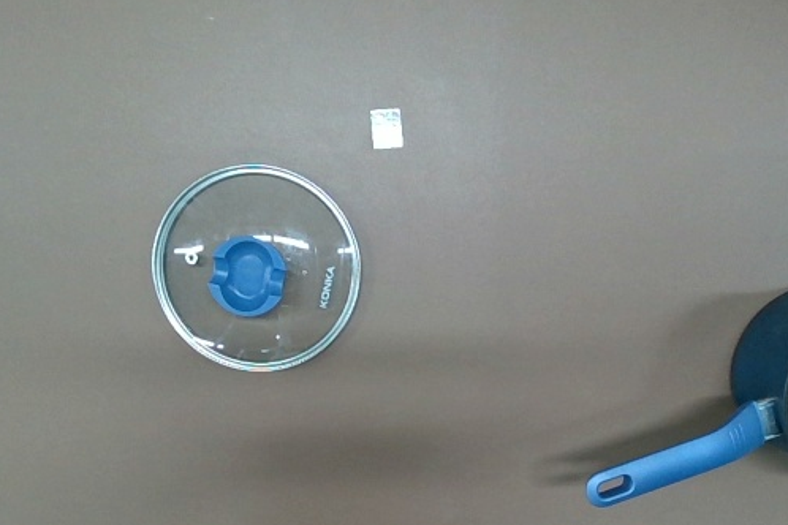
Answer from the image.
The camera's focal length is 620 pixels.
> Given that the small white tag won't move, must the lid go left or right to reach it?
right
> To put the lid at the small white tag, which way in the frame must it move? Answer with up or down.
up
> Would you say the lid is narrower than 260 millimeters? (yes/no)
yes
